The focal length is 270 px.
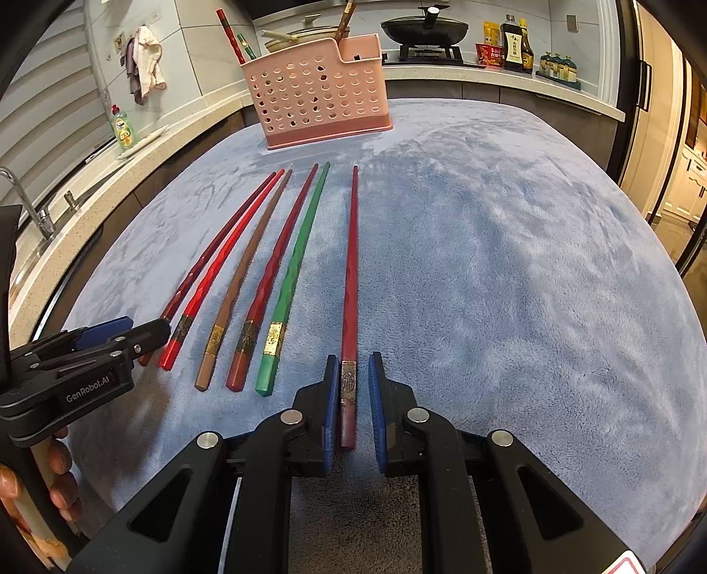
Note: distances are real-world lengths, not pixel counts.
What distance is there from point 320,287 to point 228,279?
7.3 centimetres

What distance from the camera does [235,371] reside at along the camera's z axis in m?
0.13

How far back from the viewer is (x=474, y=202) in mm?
184

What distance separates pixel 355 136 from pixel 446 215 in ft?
0.70

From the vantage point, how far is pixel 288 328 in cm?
14.3

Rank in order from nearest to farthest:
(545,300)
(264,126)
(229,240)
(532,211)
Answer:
(545,300) < (532,211) < (229,240) < (264,126)

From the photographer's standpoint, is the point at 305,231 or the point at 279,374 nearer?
the point at 279,374

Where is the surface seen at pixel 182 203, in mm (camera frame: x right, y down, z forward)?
(-229, -124, 296)

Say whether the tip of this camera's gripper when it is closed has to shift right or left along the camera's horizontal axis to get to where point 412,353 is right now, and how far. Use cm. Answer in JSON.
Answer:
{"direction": "right", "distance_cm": 2.5}

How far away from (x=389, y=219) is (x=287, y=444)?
0.16 meters

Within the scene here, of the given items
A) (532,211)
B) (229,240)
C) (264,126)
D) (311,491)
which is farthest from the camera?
(264,126)

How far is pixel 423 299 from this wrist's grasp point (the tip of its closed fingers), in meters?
0.05

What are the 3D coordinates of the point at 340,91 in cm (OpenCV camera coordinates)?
(-1.9, -26.1, 27.6)

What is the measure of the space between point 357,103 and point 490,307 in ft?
1.02

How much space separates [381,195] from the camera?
20.8cm

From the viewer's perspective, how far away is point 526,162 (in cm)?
22.2

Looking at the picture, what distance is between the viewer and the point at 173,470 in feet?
0.15

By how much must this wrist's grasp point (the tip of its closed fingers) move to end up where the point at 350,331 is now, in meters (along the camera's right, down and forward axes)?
(-0.004, -0.019, 0.004)

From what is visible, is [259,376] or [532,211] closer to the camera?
[259,376]

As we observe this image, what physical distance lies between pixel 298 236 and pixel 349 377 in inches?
4.53

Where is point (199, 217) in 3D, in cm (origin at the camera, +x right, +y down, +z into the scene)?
(-17.0, -8.6, 25.4)

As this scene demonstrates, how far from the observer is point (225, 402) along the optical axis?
121 millimetres

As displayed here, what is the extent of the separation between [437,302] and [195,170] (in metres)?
0.46

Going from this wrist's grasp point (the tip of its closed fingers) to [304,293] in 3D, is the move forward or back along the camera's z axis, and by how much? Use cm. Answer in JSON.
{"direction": "forward", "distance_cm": 2.8}

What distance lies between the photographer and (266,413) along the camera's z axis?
11.5 cm

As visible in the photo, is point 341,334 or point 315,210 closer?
point 341,334

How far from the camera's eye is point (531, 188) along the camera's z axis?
0.623ft
